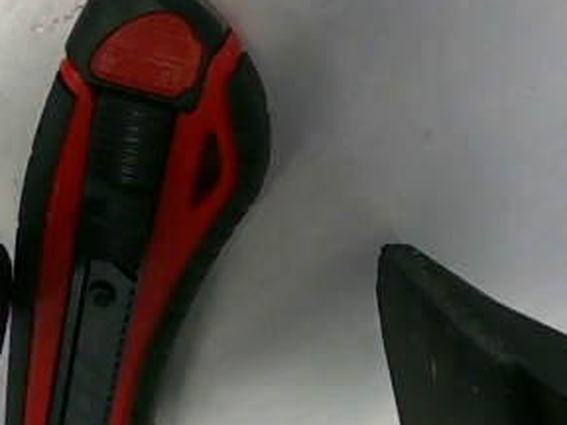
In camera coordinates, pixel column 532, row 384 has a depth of 3.2 inches.
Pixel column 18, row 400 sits 6.3 inches from the camera.
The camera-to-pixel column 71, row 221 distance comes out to 5.3 inches.
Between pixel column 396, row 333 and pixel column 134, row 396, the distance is 2.2 inches.
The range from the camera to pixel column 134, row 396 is 6.2 inches.
